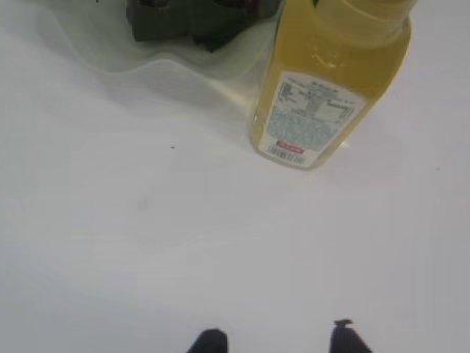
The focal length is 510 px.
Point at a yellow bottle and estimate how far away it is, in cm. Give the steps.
Pixel: (339, 49)
Edges: (271, 60), (383, 92)
Span in pixels = √((383 − 271)² + (92 − 60)²) = 116 px
Real span ≈ 5.4 cm
Depth = focal length × real span ÷ span in pixels = 510 × 5.4 ÷ 116 = 23.7 cm
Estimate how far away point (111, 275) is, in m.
0.322
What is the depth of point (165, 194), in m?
0.336
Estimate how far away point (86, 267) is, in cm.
32.1
